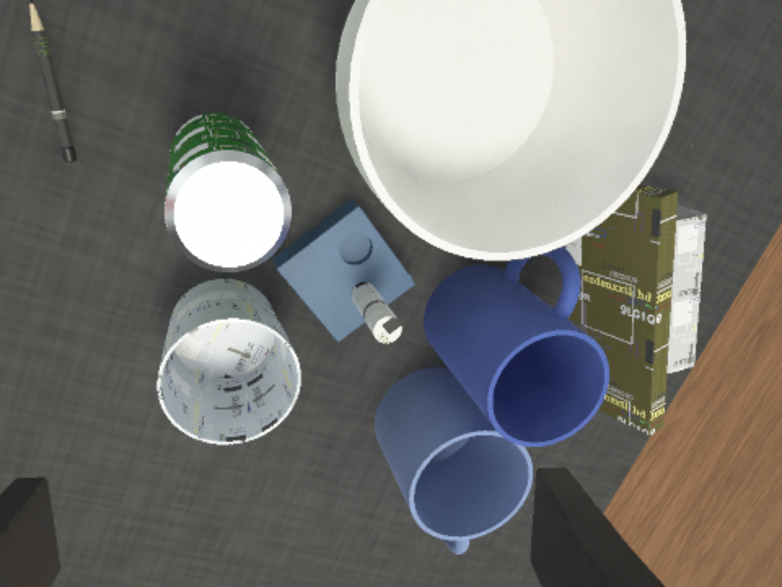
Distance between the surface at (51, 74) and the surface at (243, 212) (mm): 163
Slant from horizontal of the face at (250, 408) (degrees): 86
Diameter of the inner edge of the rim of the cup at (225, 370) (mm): 76
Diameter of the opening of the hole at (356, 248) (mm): 22
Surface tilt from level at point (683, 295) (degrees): 0
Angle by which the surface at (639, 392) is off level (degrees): 71
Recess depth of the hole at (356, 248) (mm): 6
